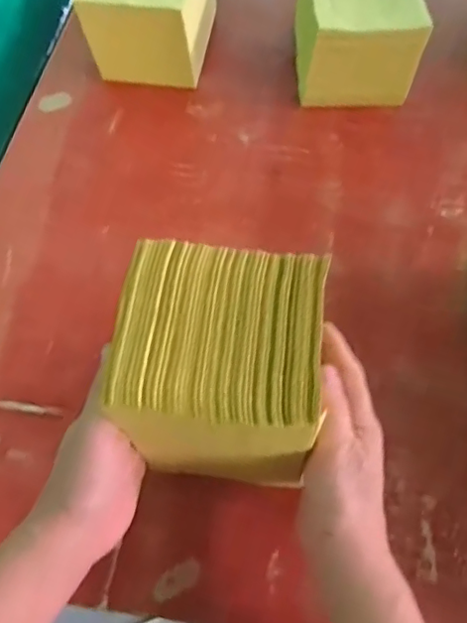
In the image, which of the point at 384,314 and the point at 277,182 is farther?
the point at 277,182

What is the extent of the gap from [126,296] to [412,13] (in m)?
0.45

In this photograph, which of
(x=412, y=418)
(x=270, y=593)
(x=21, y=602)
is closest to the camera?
(x=21, y=602)

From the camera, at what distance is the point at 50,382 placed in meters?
0.50

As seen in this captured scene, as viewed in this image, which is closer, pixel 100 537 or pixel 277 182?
pixel 100 537

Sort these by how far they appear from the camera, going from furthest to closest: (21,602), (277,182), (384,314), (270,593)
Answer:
(277,182) → (384,314) → (270,593) → (21,602)

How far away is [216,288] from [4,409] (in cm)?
24.9

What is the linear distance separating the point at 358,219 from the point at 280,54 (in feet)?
0.99

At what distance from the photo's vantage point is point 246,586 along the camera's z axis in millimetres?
421

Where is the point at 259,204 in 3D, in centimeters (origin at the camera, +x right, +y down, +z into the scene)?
(2.7, -11.3, 58.6)

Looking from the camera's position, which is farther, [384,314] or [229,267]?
[384,314]

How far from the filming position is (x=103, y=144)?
0.64 meters

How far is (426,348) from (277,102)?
14.00 inches

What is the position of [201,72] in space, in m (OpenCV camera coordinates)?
(-0.040, -0.301, 0.701)

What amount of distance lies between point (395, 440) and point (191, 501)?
0.18 m

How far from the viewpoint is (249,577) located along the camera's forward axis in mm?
423

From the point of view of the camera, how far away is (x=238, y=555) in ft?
1.42

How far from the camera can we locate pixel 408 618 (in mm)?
317

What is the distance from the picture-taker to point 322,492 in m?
0.35

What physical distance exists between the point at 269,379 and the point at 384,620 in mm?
153

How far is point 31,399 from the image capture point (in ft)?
1.63

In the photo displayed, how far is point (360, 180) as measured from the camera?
60.7 cm

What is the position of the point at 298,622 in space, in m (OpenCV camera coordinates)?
(0.047, 0.224, 0.403)
